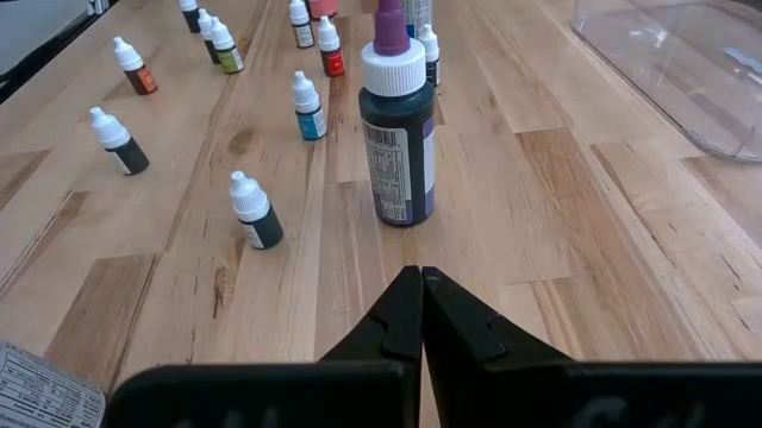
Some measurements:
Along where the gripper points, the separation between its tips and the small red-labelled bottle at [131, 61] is 26 cm.
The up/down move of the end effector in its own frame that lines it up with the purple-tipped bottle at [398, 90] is 5 cm up.
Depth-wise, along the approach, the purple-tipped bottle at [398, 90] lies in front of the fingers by 7 cm.
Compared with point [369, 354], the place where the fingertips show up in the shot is higher.
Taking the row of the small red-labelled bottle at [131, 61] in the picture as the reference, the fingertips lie below it.
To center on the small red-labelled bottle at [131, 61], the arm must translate left.
